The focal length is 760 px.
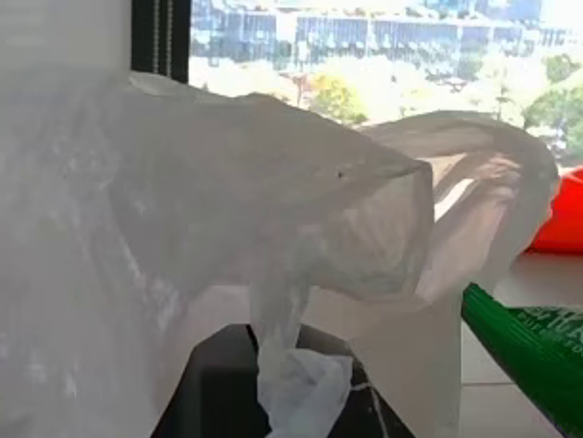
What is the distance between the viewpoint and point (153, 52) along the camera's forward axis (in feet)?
2.658

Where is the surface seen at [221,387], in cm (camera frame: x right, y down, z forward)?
(-0.7, 1.6, 7.1)

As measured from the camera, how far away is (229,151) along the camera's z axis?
113mm

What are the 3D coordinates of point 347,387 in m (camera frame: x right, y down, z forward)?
(0.005, 0.016, 0.070)

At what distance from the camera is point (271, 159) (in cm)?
11.1

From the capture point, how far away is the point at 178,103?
0.126m

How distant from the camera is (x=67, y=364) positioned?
0.121 metres

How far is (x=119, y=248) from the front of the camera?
118mm

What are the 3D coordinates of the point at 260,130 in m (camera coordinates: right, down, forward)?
(-0.005, -0.013, 0.116)

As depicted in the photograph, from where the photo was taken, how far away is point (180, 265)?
0.354 ft

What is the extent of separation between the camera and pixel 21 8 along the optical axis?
0.757 m

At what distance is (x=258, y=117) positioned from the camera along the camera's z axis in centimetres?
12.0
